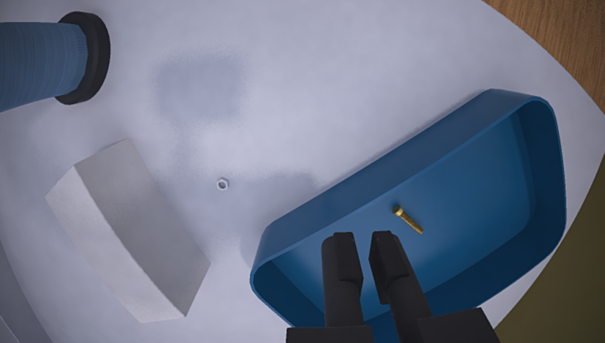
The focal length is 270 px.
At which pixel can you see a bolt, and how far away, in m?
(407, 219), 0.213 m

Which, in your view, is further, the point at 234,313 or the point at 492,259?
the point at 234,313

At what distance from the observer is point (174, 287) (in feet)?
0.618

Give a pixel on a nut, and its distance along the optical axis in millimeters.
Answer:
(221,186), 218 millimeters

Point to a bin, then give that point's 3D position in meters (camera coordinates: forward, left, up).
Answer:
(455, 205), at (0.215, -0.140, -0.031)

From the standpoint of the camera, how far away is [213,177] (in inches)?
8.57

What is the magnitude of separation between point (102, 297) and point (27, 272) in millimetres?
275

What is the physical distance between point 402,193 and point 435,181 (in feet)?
0.100

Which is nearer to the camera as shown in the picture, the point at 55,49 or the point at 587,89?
the point at 55,49

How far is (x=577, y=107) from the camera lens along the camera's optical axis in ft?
0.569

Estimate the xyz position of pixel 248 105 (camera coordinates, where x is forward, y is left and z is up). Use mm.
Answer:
(195, 41, 50)

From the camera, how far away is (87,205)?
0.149 metres

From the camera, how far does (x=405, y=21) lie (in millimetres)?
167

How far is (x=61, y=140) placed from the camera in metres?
0.211

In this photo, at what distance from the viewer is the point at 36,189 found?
0.779 feet

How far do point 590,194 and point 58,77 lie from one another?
0.864 metres

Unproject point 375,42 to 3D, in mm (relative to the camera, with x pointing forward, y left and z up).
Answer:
(175, -53, 94)

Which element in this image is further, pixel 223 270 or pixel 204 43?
pixel 223 270

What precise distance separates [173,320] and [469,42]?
457mm

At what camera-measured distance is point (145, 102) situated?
7.72 inches
